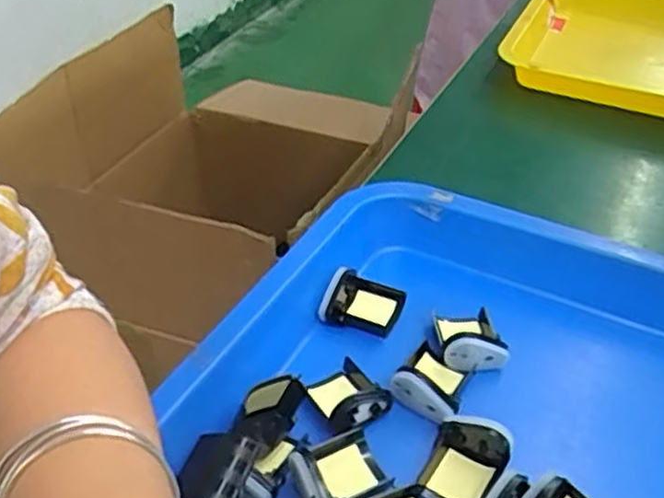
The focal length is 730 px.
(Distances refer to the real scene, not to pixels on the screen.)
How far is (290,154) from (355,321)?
877 mm

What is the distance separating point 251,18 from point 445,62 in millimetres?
1237

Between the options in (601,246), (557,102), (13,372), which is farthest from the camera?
(557,102)

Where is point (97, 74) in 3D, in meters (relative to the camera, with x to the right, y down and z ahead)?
(-0.394, -0.294, 1.244)

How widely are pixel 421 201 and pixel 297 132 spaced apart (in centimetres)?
80.7

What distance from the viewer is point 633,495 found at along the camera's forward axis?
34.2cm

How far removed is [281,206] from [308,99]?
196 millimetres

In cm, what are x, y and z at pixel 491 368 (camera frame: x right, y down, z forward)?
(8.7, 6.5, 39.7)

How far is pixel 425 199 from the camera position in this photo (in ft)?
1.532

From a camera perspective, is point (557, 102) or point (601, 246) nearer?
point (601, 246)

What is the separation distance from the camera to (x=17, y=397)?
11.07 inches

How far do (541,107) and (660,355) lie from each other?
1.033 ft

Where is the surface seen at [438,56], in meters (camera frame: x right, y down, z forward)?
(0.226, -0.406, 1.535)

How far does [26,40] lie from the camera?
1864mm

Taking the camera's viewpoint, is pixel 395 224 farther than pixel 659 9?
No

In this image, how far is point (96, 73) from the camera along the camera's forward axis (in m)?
1.243

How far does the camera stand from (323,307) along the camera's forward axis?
1.399ft

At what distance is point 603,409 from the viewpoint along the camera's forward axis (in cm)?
38.2

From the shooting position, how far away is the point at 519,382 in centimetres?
40.0

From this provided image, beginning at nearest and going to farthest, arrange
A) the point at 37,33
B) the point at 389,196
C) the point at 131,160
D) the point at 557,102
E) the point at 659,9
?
1. the point at 389,196
2. the point at 557,102
3. the point at 659,9
4. the point at 131,160
5. the point at 37,33

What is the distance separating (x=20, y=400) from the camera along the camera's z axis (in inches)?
11.07

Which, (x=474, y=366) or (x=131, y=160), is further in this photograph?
(x=131, y=160)

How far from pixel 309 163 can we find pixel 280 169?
0.192ft
